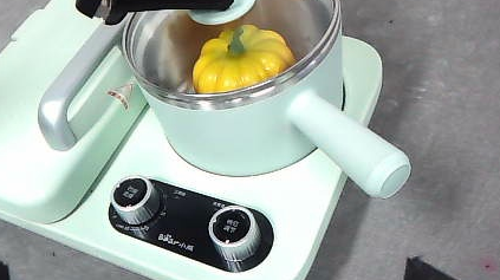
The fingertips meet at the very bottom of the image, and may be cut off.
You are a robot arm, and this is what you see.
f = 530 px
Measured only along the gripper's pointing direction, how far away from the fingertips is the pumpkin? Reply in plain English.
28.6 cm or so.

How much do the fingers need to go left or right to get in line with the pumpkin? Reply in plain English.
It's 2.9 cm to the right.

